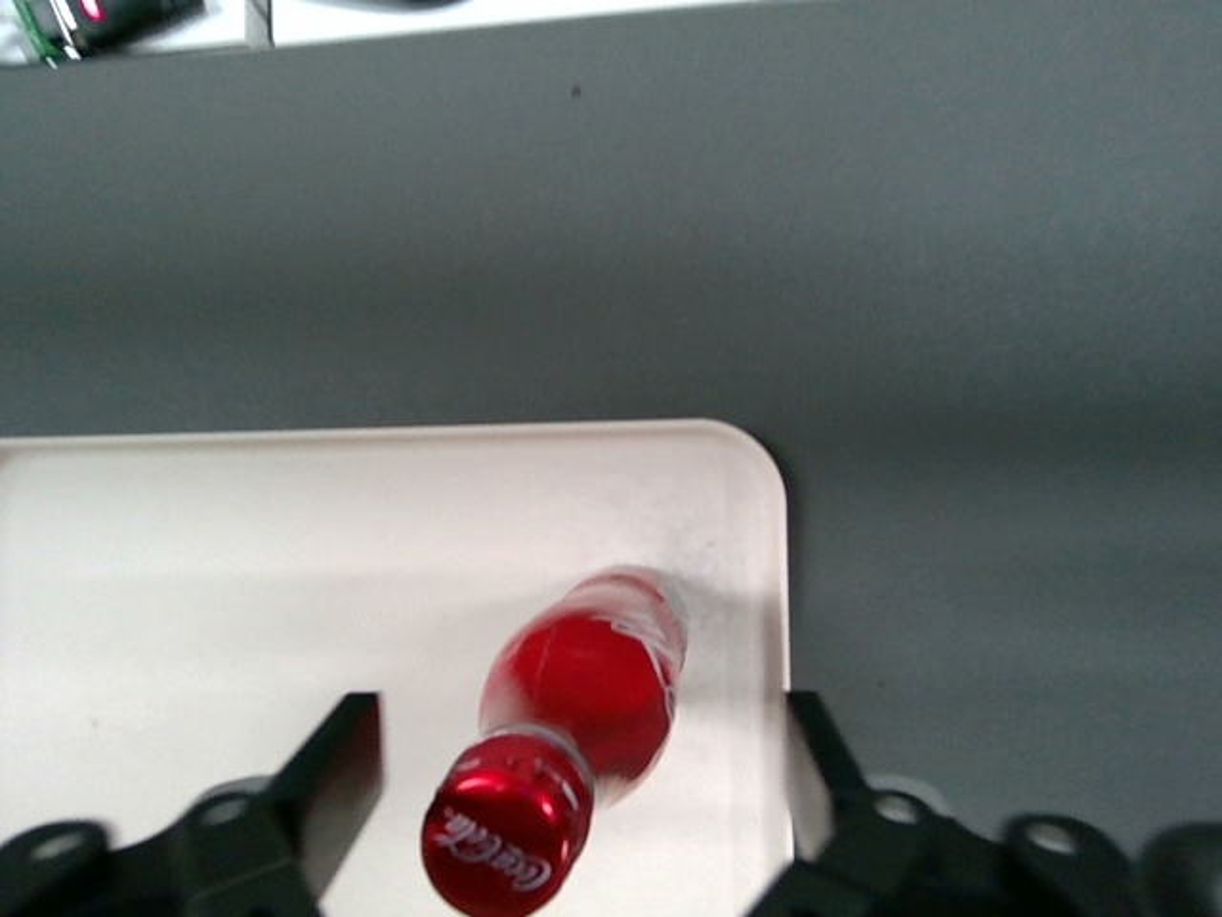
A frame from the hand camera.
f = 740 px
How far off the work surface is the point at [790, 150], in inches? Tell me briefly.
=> It's 0.0 in up.
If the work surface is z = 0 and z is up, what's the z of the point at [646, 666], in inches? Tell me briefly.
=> It's 4.6 in up.
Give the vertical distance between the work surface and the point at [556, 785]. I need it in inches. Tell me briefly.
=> It's 7.1 in up.
